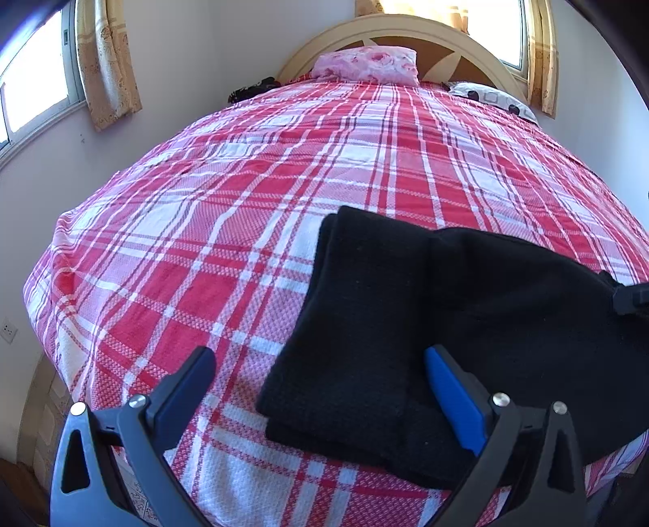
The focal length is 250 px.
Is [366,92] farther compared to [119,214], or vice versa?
[366,92]

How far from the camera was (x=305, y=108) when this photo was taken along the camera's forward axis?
458 millimetres

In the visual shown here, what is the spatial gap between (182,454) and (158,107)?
1.640 meters

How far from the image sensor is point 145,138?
97.6 cm

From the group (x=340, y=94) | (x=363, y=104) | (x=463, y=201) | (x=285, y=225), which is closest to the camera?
(x=285, y=225)

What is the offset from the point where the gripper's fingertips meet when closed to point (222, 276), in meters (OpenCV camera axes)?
(-0.060, -0.035, 0.020)

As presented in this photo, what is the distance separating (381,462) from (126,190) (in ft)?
1.299

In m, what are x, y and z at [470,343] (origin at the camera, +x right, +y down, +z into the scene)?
(0.078, 0.034, 0.106)

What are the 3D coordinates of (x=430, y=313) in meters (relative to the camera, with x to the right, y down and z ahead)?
(0.057, 0.018, 0.115)

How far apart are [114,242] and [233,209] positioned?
134 millimetres

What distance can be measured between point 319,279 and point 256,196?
0.414 feet

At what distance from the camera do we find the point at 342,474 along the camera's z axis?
3.17 inches

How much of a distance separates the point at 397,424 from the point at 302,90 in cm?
99.9

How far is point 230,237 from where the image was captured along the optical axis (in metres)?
0.170

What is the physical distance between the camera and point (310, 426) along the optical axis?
0.258 feet

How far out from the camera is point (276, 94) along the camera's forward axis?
2.353 ft

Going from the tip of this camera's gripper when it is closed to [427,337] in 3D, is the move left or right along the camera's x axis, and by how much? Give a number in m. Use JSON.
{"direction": "right", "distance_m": 0.054}

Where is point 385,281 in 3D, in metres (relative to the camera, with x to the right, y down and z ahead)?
(0.031, 0.002, 0.112)

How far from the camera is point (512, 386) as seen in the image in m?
0.086

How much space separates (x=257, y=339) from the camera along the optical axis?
0.401ft

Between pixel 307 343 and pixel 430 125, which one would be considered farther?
pixel 430 125

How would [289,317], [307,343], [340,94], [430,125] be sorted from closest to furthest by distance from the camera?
[307,343]
[289,317]
[430,125]
[340,94]

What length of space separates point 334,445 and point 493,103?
1.616m

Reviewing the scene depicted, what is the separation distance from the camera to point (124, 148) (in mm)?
871

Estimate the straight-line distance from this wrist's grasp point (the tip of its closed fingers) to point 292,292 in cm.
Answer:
3.0

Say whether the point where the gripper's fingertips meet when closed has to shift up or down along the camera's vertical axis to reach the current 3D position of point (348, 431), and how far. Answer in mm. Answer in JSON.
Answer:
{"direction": "down", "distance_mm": 20}

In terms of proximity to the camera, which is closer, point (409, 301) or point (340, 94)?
point (409, 301)
